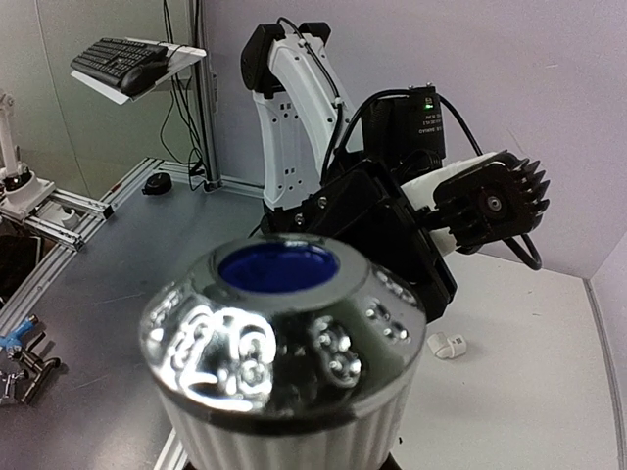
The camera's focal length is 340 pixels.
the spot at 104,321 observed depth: 546 millimetres
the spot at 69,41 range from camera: 1056 millimetres
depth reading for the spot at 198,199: 818 millimetres
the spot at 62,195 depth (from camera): 783 millimetres
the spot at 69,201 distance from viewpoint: 762 millimetres
